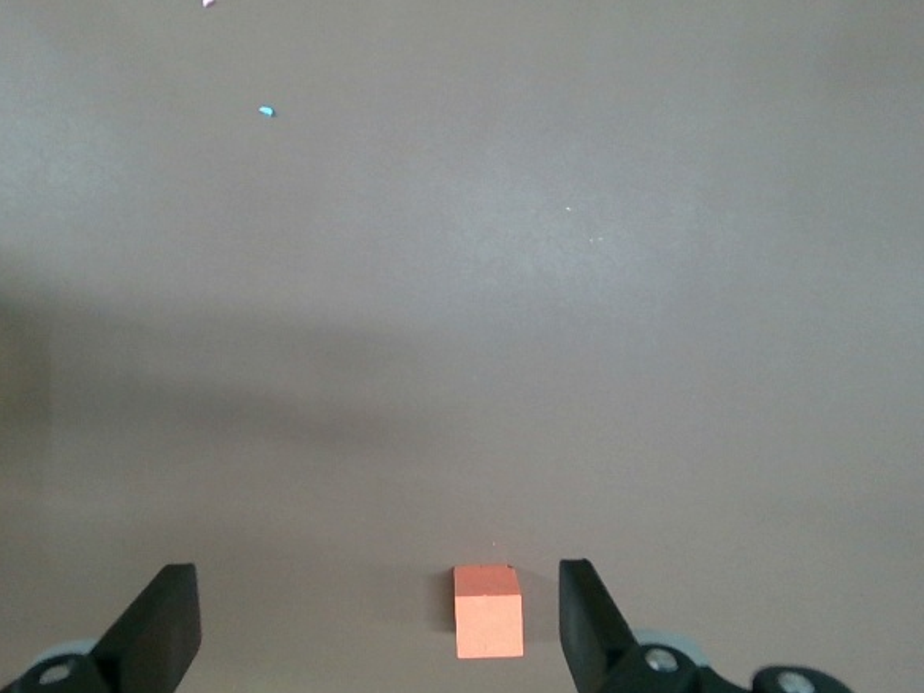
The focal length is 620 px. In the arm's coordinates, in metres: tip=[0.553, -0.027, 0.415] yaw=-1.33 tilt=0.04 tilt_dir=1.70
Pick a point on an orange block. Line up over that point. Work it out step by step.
Orange block: pixel (488, 597)
Going straight down, the gripper lands at: (422, 358)
Gap right in the picture ≈ 0.060 m
Gap up in the picture ≈ -0.210 m
Picture right, in the arm's axes = (cos(yaw), sin(yaw)) = (cos(-1.33), sin(-1.33)) = (0.238, -0.971)
Picture up, in the arm's axes = (-sin(yaw), cos(yaw)) = (0.971, 0.238)
Move = gap right × picture right + gap up × picture up = 0.060 × (0.238, -0.971) + (-0.210) × (0.971, 0.238) = (-0.190, -0.108) m
Goal = tip + move = (0.553, -0.027) + (-0.190, -0.108) = (0.363, -0.135) m
Distance to move = √((-0.190)² + (-0.108)²) = 0.219 m
Lined up to begin with (within 0.02 m)? 0.219 ≥ 0.02, so no
